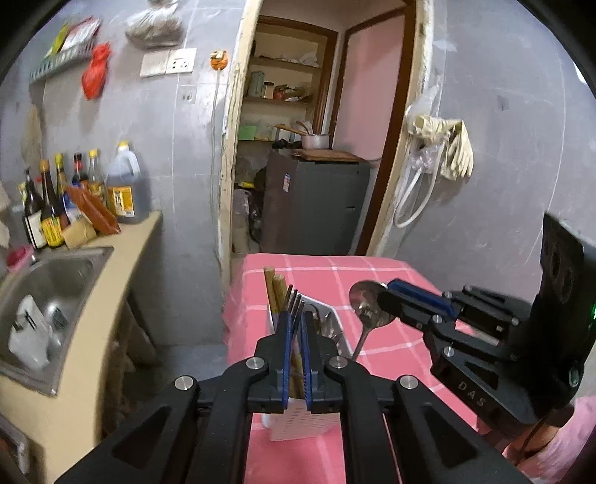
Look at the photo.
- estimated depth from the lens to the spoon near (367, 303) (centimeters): 17.0
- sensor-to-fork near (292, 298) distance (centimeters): 13.9
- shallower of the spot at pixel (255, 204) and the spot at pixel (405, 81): spot at pixel (405, 81)
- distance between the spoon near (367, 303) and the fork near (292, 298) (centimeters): 6.7
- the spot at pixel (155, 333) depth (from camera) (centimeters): 96.4
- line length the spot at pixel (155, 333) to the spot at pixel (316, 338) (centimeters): 117.2
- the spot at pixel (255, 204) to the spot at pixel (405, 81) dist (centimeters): 140.7
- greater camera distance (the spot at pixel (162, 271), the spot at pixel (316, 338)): spot at pixel (162, 271)
